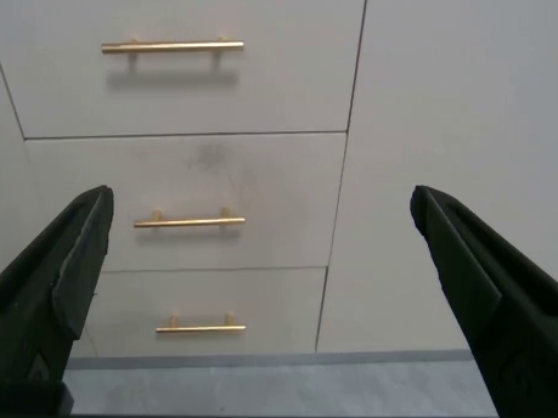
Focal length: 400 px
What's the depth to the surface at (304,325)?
80.1 cm, roughly.
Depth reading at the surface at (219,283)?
70.0 cm from the camera.
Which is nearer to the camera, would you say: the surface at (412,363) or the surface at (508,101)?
Closer: the surface at (508,101)
